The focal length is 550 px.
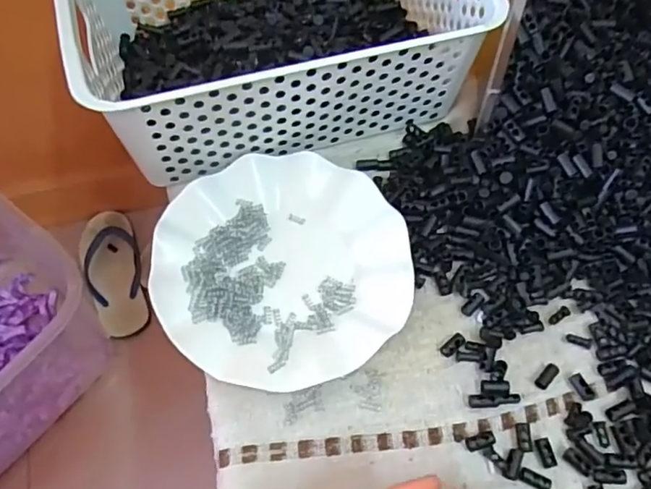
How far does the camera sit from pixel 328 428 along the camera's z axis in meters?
0.364

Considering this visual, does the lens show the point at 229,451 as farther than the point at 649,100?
No

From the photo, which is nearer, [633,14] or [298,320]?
[298,320]

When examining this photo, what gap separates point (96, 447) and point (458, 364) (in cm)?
65.3

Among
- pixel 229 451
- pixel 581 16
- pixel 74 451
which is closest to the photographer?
pixel 229 451

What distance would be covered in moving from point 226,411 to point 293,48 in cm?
26.9

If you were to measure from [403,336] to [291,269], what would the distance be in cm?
9.6

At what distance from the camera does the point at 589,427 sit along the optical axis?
36.3 centimetres

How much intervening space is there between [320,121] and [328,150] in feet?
0.122

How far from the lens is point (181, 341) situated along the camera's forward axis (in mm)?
370

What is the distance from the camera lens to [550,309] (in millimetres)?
404

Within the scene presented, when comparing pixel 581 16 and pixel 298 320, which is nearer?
pixel 298 320

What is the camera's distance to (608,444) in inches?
14.11

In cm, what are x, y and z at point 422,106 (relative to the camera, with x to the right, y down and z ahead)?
(8.1, -11.5, 45.7)

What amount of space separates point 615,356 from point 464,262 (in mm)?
122

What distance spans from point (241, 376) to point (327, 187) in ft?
0.531

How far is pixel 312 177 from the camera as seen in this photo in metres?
0.439

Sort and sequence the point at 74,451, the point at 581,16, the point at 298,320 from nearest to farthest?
the point at 298,320, the point at 581,16, the point at 74,451

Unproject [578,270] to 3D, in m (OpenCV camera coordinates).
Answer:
(0.190, 0.020, 0.413)

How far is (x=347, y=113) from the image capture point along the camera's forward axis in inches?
17.08

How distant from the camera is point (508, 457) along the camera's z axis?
35.3 centimetres

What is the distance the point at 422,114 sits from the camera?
464mm

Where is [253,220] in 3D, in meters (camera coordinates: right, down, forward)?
(-0.056, -0.018, 0.427)
